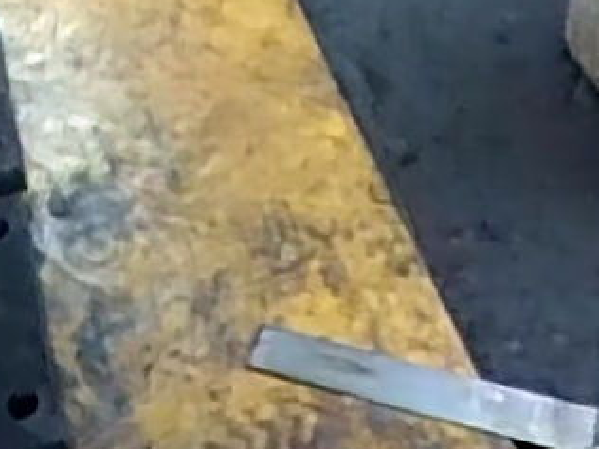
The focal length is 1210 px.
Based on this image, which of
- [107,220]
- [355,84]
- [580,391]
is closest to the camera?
[580,391]

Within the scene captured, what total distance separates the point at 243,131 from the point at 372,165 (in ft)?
0.34

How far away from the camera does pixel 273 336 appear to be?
0.79 m

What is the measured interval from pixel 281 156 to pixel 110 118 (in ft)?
0.47

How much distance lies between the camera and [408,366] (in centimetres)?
78.2

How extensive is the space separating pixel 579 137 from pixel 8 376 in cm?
46.0

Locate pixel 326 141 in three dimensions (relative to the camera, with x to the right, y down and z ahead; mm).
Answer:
(21, -64, 924)

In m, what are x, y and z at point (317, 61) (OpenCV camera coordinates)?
(0.015, -0.134, 0.989)

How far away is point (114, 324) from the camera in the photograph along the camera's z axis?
0.80m

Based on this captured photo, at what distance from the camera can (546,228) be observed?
0.87 m

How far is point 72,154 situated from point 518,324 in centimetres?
35.6

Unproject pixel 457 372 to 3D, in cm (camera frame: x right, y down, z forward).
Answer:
(10.0, 9.4, 78.1)

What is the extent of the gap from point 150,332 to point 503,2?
1.453 ft

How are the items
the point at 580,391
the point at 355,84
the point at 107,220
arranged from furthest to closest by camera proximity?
the point at 355,84 > the point at 107,220 > the point at 580,391

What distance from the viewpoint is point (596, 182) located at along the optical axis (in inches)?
35.42

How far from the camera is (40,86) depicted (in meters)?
0.97

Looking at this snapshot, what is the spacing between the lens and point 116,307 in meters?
0.81

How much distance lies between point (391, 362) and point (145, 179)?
0.802 feet

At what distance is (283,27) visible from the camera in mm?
1014

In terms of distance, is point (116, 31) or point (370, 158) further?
point (116, 31)

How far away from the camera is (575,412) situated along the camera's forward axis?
2.488 ft
